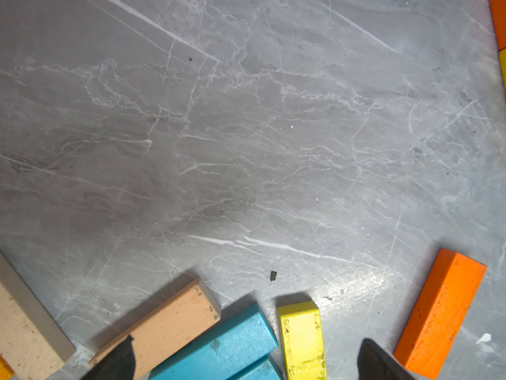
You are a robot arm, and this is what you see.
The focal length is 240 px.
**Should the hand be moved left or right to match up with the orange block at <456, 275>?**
Right.

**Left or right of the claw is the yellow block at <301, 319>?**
Right.

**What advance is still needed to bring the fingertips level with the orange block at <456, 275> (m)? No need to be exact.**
0.08 meters.

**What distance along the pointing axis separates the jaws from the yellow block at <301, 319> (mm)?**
60 millimeters.

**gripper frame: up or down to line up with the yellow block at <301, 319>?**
Down.

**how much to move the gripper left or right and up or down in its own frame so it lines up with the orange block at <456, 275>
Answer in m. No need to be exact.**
0.15 meters to the right, then 0.03 meters down.

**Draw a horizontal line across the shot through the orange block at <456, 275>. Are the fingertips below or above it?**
Below.

